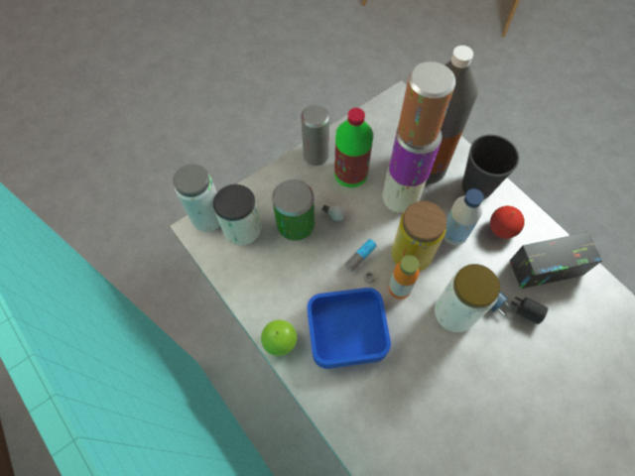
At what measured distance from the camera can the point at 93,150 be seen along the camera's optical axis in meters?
2.10

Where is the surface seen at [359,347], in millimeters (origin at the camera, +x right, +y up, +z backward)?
(74, -192, -882)

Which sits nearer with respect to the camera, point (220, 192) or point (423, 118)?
point (423, 118)

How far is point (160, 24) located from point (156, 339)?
1.83 m

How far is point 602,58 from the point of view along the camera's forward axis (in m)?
2.30

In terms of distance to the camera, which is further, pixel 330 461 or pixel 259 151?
pixel 259 151

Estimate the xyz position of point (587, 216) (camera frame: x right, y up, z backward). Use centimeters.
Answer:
(106.1, 8.4, -195.2)

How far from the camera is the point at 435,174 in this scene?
991 mm

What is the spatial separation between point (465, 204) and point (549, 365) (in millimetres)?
316

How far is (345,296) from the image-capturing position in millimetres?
899

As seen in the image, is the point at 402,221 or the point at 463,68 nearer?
the point at 463,68

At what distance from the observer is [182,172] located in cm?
86.8

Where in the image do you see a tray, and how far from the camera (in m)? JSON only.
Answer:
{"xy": [348, 327], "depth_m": 0.897}

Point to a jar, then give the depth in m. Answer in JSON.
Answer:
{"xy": [467, 297], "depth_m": 0.766}

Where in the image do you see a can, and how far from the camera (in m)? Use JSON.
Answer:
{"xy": [425, 103], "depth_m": 0.705}

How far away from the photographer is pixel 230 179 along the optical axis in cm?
203.8

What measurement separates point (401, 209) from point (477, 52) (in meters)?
1.67

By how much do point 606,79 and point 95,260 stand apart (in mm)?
2300

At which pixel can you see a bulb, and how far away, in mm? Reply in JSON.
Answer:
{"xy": [334, 212], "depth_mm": 969}

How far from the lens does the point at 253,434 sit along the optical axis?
162.9 centimetres

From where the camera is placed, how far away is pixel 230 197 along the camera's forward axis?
0.89 m
